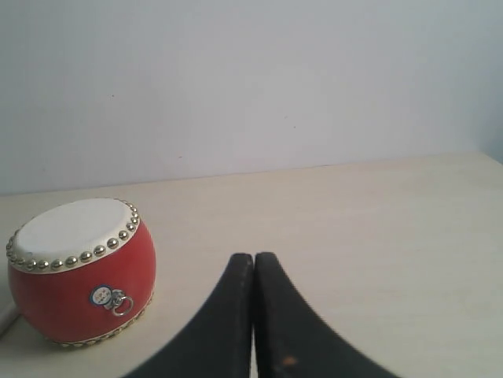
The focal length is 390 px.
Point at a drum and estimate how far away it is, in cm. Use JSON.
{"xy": [82, 257], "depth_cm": 33.9}
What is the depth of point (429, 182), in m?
0.623
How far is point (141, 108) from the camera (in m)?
0.655
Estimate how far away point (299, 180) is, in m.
0.664
